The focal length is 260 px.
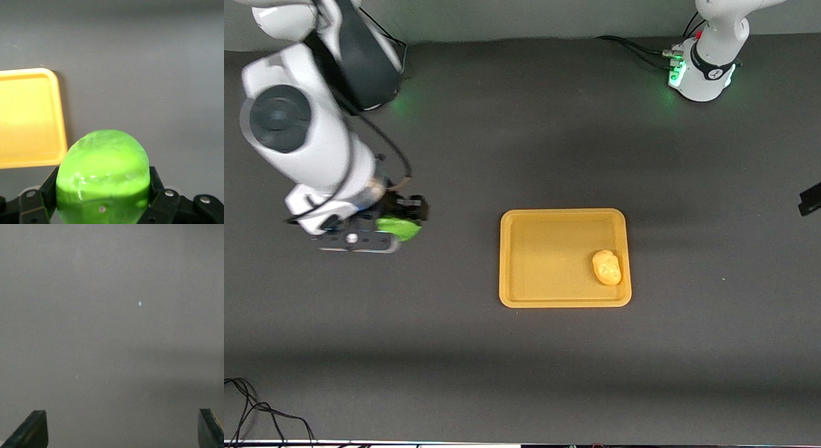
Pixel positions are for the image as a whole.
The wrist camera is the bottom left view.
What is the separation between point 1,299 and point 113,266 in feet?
0.821

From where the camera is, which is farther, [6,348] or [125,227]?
[6,348]

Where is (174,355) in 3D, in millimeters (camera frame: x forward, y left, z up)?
(560, -137, -42)

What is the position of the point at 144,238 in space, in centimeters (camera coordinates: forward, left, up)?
(52.1, -6.8, 19.9)

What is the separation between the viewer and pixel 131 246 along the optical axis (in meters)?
0.526

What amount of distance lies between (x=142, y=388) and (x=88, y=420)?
0.148 metres

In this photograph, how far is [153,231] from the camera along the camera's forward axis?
0.516 m

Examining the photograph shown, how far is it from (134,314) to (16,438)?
1.469ft

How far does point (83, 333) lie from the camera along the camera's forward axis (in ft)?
1.880

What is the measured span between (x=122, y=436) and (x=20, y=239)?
1.596 feet

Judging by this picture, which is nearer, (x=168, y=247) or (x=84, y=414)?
(x=168, y=247)

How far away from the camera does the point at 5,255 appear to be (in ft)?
1.834

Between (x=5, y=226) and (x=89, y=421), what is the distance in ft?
1.506

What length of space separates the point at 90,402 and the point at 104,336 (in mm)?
159

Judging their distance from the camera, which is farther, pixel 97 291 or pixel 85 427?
pixel 85 427

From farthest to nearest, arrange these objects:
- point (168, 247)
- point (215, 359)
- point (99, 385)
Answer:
point (99, 385) > point (215, 359) > point (168, 247)

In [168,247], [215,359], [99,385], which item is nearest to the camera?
[168,247]

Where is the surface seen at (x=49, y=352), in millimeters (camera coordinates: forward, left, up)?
(590, 137, -36)

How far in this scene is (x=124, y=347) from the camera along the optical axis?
569 mm

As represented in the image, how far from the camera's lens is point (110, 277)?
54.3 cm

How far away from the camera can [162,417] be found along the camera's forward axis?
0.591 metres

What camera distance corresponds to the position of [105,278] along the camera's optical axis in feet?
1.788

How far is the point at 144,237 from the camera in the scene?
52.0 cm
